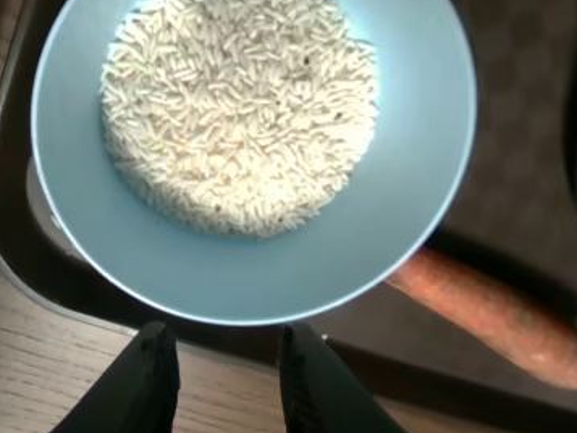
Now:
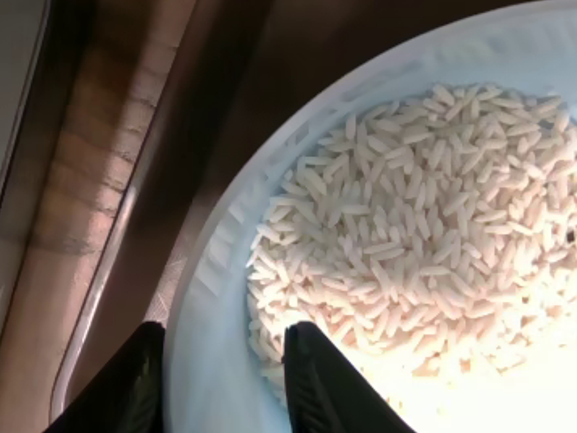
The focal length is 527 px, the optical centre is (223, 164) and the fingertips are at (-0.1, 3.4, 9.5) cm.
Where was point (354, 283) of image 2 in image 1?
[168, 96]
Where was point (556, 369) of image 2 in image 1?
[300, 145]
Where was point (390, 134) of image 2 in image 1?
out of view
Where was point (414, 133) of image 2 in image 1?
out of view
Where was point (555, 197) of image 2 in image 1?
[295, 35]
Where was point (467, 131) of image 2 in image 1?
out of view
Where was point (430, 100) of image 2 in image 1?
out of view
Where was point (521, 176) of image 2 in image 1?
[273, 21]
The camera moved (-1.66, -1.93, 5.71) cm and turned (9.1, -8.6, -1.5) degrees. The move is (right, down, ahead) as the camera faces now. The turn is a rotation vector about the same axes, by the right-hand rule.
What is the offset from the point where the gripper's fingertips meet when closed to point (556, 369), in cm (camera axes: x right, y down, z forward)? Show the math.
Match in image 1: (300, 145)
Lens distortion: small
Without the rotation = (300, 145) rotated by (-9.1, 8.6, 1.5) degrees = (384, 233)
Parallax in x = 384 - 556 = -172 px
Pixels from centre = 384 - 223 = 161 px
Depth = (focal length * move right - pixels from centre * move ahead) / parallax = (527 * (-1.66) - 161 * 5.71) / (-172) = (-874.82 - 919.31) / (-172) = -1794.13 / (-172) = 10.4 cm
Right of the camera = (x - centre x) * depth / focal length = (556 - 223) * 10.4 / 527 = 6.6 cm
Down from the camera = (y - centre y) * depth / focal length = (369 - 164) * 10.4 / 527 = 4.0 cm
Offset = (right, down, depth) - fingertips = (6.6, 4.0, 10.4) - (-0.1, 3.4, 9.5) = (6.7, 0.6, 0.9) cm
Between the fingers? no
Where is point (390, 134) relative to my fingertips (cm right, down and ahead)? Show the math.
Match in image 1: out of view, so can't triangulate
Depth by eye ≈ 10.5 cm
Right of the camera = (x - centre x) * depth / focal length = (390 - 223) * 10.5 / 527 = 3.3 cm
Down from the camera = (y - centre y) * depth / focal length = (134 - 164) * 10.5 / 527 = -0.6 cm
Offset = (right, down, depth) - fingertips = (3.3, -0.6, 10.5) - (-0.1, 3.4, 9.5) = (3.4, -4.0, 1.0) cm
Between the fingers? no
